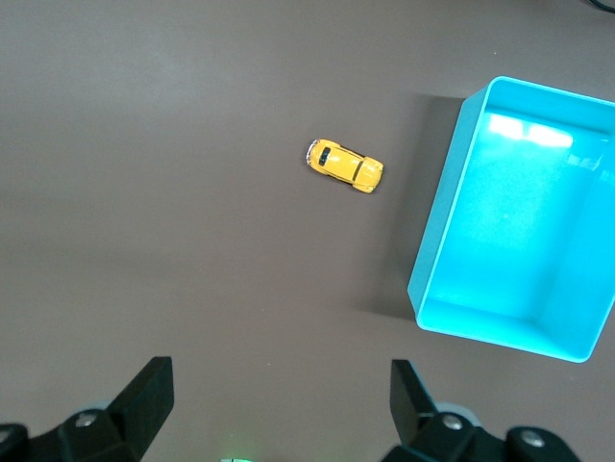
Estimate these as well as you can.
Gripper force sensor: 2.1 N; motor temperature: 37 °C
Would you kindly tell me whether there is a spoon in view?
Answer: No, there isn't.
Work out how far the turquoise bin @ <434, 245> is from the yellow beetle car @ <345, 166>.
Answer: Roughly 16.5cm
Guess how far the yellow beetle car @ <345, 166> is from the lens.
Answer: Roughly 51.5cm
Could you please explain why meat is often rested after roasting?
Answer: Resting lets the juices settle, so the meat stays moister when it is sliced.
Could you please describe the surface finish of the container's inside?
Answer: Smooth and glossy, with bright reflections
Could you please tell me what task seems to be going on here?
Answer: Probably putting a toy into a container
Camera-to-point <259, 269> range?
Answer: Roughly 58.1cm
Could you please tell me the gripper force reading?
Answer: 2.1 N
